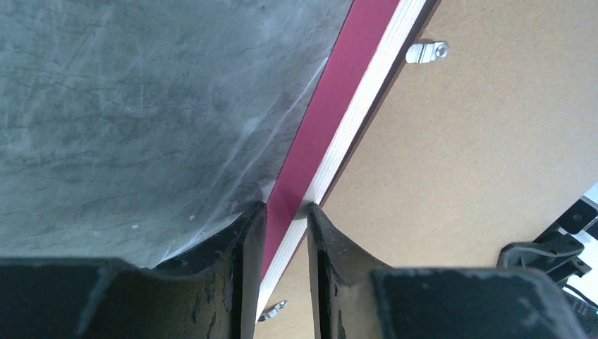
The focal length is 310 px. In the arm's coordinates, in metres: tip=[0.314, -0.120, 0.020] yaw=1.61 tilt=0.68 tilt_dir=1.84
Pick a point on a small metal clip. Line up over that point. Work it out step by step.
Small metal clip: at (424, 53)
Going straight down, the gripper lands at: (285, 207)
Offset right in the picture ≈ 0.076 m
Offset up in the picture ≈ 0.060 m
Picture right, in the arm's axes = (cos(yaw), sin(yaw)) = (cos(1.61), sin(1.61)) = (-0.039, 0.999)
Picture up, in the arm's axes = (-sin(yaw), cos(yaw)) = (-0.999, -0.039)
Move = offset right × picture right + offset up × picture up = 0.076 × (-0.039, 0.999) + 0.060 × (-0.999, -0.039) = (-0.063, 0.074) m
Goal = tip + move = (0.314, -0.120) + (-0.063, 0.074) = (0.251, -0.046) m
Distance to move = √((-0.063)² + 0.074²) = 0.097 m
Lined up to begin with (within 0.02 m)? 0.097 ≥ 0.02, so no
